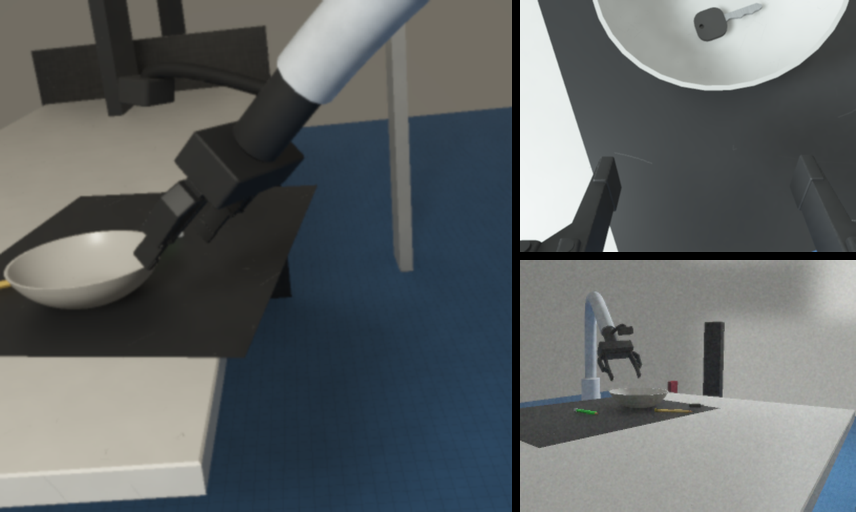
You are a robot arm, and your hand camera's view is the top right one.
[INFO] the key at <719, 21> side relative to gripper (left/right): right
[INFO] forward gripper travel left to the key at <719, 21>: 12 centimetres
